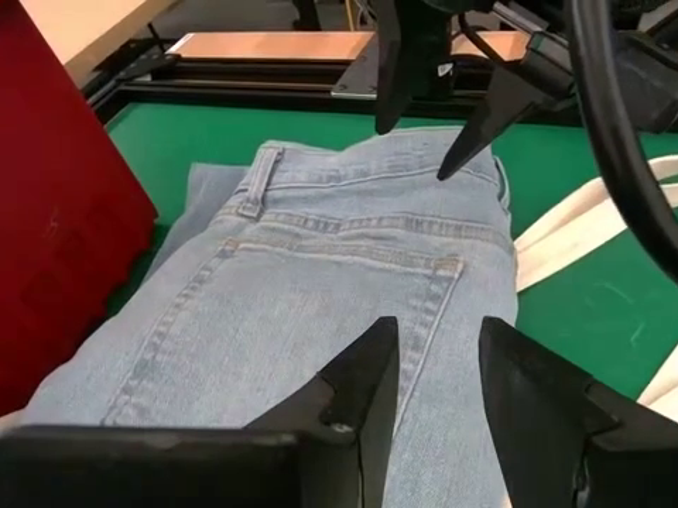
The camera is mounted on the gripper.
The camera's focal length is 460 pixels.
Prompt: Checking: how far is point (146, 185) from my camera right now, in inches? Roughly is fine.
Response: Point (146, 185) sits about 17 inches away.

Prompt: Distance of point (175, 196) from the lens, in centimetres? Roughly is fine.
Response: Maybe 42 centimetres.

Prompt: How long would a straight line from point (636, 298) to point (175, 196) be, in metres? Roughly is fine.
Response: Roughly 0.37 metres.

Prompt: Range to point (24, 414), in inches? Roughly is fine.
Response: About 9 inches.

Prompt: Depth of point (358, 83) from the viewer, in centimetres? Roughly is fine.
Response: Estimated at 45 centimetres.

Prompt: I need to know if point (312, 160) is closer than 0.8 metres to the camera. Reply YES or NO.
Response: YES.

